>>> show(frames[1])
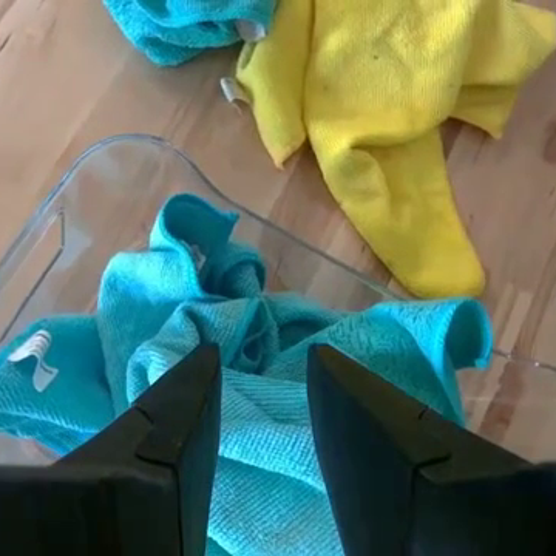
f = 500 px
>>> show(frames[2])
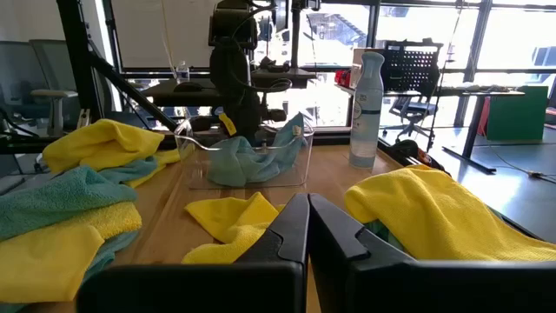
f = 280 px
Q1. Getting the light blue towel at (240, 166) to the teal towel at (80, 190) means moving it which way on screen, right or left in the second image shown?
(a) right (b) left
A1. b

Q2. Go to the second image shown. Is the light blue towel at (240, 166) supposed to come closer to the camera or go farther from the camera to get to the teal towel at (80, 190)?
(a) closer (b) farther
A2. a

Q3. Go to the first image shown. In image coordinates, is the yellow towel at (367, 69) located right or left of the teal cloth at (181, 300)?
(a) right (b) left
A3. a

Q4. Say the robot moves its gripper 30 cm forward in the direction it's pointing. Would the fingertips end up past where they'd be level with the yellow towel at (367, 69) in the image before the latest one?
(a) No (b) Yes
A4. b

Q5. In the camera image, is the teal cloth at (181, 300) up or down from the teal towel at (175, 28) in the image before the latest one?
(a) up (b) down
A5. b

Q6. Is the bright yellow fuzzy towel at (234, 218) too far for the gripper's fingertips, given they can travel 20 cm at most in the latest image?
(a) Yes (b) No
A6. a

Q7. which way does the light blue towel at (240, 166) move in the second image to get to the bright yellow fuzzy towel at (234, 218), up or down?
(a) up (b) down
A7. b

